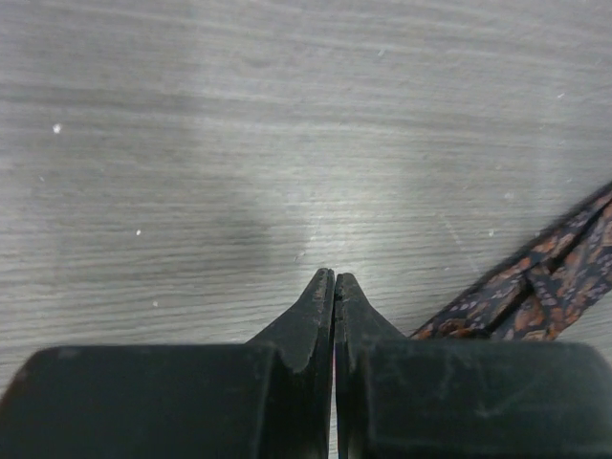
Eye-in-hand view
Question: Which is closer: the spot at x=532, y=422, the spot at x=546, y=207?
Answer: The spot at x=532, y=422.

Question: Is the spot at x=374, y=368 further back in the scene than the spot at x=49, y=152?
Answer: No.

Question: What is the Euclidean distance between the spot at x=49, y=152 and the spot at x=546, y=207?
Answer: 9.5 in.

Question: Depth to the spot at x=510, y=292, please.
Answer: 8.7 in.

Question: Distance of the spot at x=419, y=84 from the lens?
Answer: 7.5 in.

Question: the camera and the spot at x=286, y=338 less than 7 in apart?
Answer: Yes.

